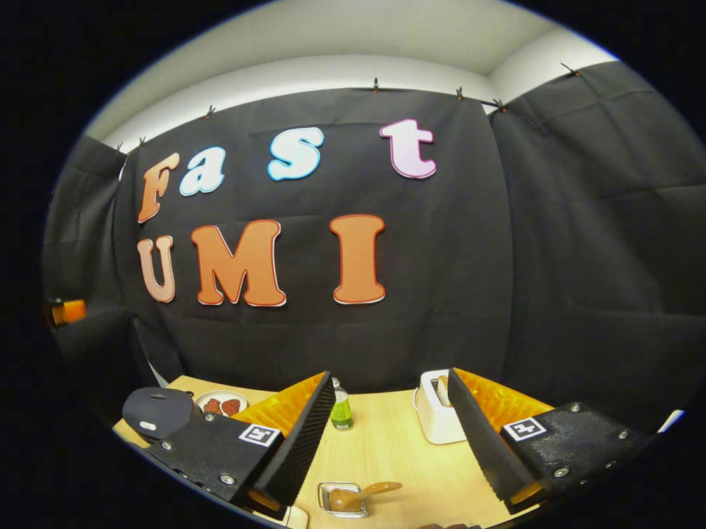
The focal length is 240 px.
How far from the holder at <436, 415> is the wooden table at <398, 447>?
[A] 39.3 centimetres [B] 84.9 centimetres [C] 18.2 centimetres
[C]
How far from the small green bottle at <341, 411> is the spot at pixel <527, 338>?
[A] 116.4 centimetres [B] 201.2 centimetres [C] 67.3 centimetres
[C]
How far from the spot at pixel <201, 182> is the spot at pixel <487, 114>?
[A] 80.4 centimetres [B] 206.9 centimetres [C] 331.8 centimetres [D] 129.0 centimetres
[D]
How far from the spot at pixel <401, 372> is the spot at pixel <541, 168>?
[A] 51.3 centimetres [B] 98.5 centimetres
[B]
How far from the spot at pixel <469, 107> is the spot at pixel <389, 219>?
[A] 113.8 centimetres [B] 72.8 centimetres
[B]
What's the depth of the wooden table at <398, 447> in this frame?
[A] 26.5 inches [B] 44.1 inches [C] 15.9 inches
[C]
